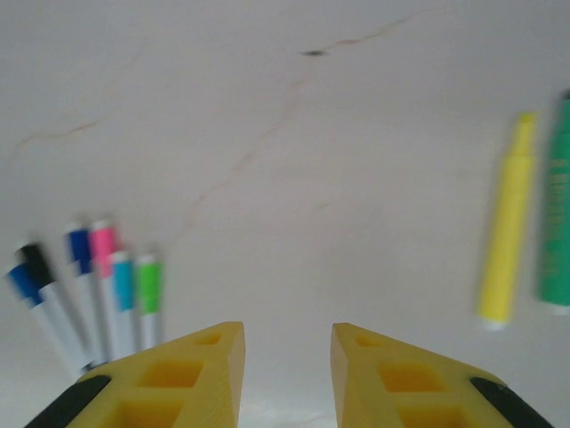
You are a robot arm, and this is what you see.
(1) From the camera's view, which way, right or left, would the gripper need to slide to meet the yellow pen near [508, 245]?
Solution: right
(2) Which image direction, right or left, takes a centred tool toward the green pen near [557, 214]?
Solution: right
